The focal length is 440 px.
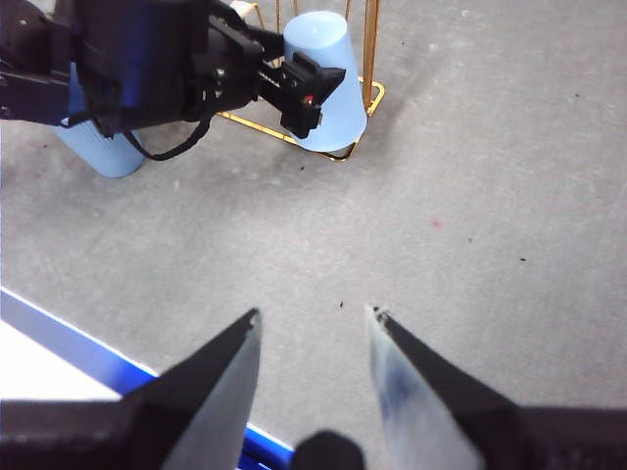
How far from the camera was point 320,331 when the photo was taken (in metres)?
0.408

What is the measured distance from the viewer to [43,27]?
0.817ft

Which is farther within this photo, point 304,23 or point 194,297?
point 194,297

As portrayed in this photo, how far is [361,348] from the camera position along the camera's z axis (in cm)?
40.1

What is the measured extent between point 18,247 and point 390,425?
1.543ft

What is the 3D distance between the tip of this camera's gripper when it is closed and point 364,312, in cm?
29.0

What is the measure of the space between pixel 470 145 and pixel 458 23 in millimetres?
207

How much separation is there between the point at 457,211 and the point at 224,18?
11.35 inches

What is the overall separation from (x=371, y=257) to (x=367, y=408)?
0.466 feet

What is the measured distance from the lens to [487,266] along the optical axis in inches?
17.13

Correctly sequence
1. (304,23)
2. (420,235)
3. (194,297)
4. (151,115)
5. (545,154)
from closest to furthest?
(151,115) < (304,23) < (194,297) < (420,235) < (545,154)

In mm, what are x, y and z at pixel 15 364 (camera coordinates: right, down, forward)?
(-276, 119, 398)

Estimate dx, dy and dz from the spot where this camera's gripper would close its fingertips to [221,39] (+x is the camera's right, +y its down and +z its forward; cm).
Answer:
(-6.7, -15.7, 16.5)

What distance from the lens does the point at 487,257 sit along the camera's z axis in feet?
1.444

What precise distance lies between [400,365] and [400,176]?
40.2 cm

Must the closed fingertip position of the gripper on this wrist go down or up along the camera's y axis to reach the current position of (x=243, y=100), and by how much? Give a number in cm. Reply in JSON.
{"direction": "up", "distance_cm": 12.5}

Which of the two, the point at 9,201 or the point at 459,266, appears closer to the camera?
the point at 459,266

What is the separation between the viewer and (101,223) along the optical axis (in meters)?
0.461

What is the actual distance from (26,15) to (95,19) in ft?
0.151

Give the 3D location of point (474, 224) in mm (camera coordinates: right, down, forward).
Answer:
(158, -9, 457)

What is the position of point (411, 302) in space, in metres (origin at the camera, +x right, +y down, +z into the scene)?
(0.086, 0.065, 0.420)

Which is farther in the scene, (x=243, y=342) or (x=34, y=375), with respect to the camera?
(x=34, y=375)

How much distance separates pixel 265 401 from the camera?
381mm

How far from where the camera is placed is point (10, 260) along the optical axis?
441 mm

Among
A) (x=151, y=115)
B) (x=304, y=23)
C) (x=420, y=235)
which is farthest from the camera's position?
(x=420, y=235)

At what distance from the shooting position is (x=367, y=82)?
46.6 cm

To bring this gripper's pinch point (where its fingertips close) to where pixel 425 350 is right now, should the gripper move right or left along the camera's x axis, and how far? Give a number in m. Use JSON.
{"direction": "right", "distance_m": 0.025}
